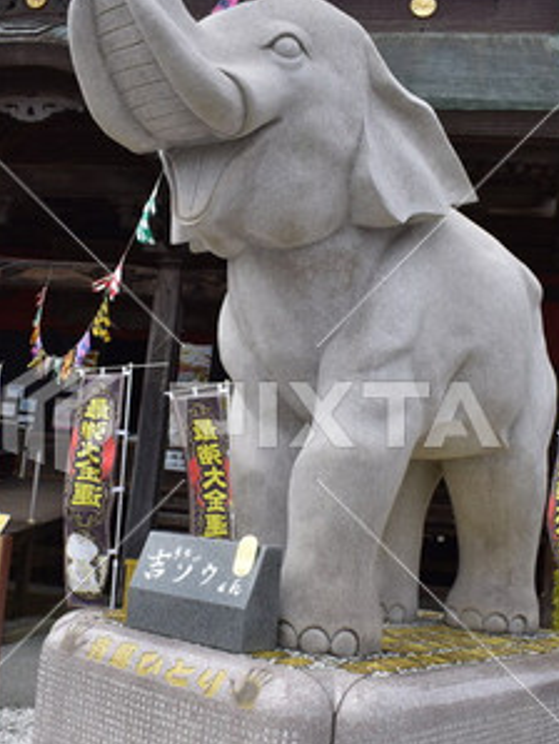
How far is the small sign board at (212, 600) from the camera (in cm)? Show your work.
Edge pixels: (127, 592), (279, 592)
True span: about 35.4 cm
Span in pixels = 279 - 127 = 152 px
Focal length: about 880 px
Depth = focal length * true span / span in pixels = 880 * 35.4 / 152 = 204.9 cm
